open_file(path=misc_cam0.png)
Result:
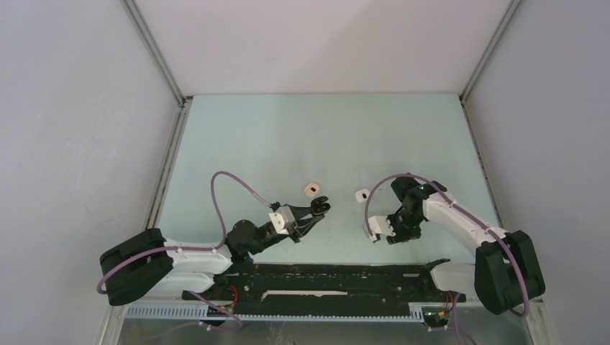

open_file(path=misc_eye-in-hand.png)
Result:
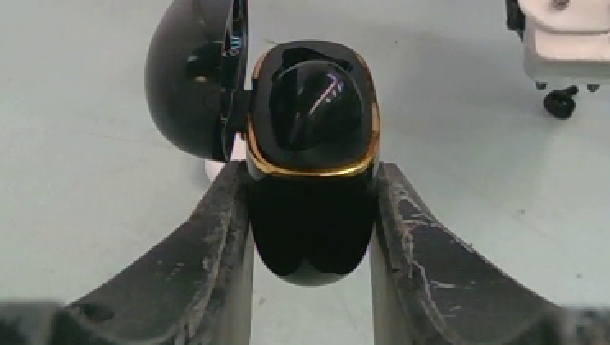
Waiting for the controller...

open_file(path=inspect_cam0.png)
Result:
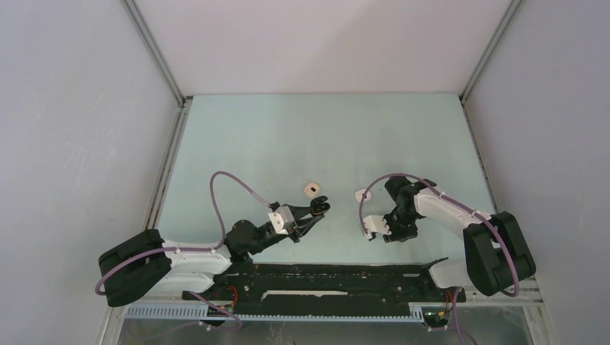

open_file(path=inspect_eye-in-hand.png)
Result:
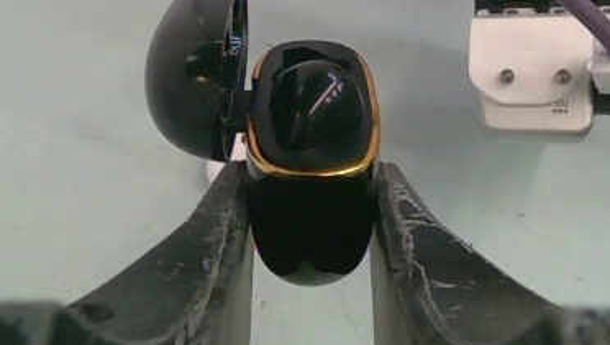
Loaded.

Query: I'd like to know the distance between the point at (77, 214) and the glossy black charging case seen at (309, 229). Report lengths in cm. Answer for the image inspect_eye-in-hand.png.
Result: About 30.8 centimetres.
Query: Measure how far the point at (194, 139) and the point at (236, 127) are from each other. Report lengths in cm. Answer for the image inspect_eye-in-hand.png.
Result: About 0.8 centimetres.
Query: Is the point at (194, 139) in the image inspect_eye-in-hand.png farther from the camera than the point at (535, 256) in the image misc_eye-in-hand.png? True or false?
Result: False.
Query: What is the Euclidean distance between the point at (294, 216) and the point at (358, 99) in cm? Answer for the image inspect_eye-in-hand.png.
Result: About 2.2 centimetres.
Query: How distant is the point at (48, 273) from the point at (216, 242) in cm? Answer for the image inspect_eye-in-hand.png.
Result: About 29.6 centimetres.
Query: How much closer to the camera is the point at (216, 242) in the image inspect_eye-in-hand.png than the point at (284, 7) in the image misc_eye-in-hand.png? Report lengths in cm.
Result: 41.8 centimetres.
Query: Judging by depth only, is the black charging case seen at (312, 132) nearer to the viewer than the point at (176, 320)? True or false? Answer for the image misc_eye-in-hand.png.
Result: False.
